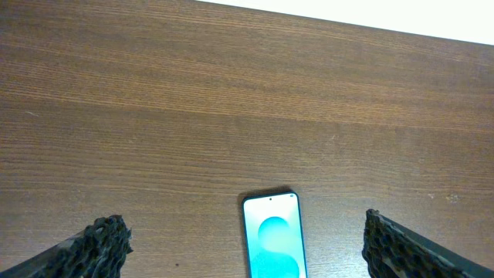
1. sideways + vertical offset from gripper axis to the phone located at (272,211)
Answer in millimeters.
32 mm right / 156 mm down
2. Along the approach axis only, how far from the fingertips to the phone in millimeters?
182 mm
